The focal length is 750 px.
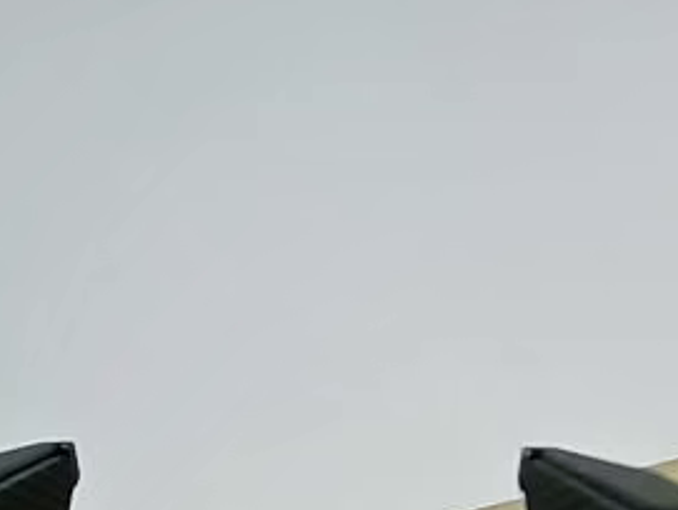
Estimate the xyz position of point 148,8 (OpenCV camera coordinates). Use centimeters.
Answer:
(-19.2, -24.2, 79.8)

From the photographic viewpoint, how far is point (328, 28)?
78.3 cm

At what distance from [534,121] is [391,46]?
153 mm

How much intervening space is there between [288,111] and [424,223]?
0.175m

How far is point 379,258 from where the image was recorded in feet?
2.569

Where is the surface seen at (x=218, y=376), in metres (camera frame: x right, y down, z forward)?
(-0.130, 0.130, 0.802)

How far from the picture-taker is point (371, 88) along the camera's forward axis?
781 millimetres

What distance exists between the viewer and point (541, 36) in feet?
2.506

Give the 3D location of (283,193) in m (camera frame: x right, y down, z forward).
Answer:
(-0.057, -0.061, 0.791)

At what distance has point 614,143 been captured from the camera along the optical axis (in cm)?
75.9

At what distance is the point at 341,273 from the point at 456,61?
0.225m

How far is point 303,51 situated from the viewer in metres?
0.785

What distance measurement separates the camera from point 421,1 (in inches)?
30.47

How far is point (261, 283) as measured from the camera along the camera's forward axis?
0.796 m

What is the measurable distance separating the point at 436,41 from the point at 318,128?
5.27 inches

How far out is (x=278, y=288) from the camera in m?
0.794
